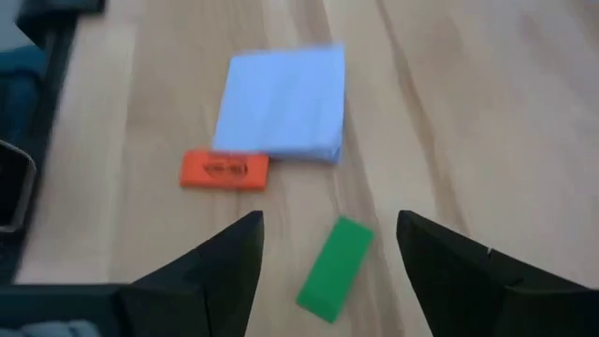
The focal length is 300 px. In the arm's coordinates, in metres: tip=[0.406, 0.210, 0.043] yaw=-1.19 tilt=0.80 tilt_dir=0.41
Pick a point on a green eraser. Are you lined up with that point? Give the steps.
Green eraser: pixel (334, 267)
Spot straight below the gripper: (325, 246)
Gap right in the image ≈ 0.004 m
Gap up in the image ≈ -0.010 m
Image right, in the arm's axes = (cos(yaw), sin(yaw)) = (cos(-1.19), sin(-1.19)) = (0.372, -0.928)
Image up, in the arm's axes = (-sin(yaw), cos(yaw)) = (0.928, 0.372)
Move = gap right × image right + gap up × image up = 0.004 × (0.372, -0.928) + (-0.010) × (0.928, 0.372) = (-0.008, -0.007) m
Target = tip + move = (0.406, 0.210) + (-0.008, -0.007) = (0.398, 0.203) m
Length of the move = √((-0.008)² + (-0.007)²) = 0.011 m
Lined up (within 0.02 m)? 0.011 < 0.02, so yes
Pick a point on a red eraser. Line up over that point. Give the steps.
Red eraser: pixel (225, 170)
Spot straight below the gripper: (325, 246)
Gap right in the image ≈ -0.054 m
Gap up in the image ≈ 0.041 m
Image right, in the arm's axes = (cos(yaw), sin(yaw)) = (cos(-1.19), sin(-1.19)) = (0.372, -0.928)
Image up, in the arm's axes = (-sin(yaw), cos(yaw)) = (0.928, 0.372)
Move = gap right × image right + gap up × image up = -0.054 × (0.372, -0.928) + 0.041 × (0.928, 0.372) = (0.018, 0.065) m
Target = tip + move = (0.406, 0.210) + (0.018, 0.065) = (0.424, 0.275) m
Length of the move = √(0.018² + 0.065²) = 0.067 m
Lined up before the move (within 0.02 m)? 0.067 ≥ 0.02, so no
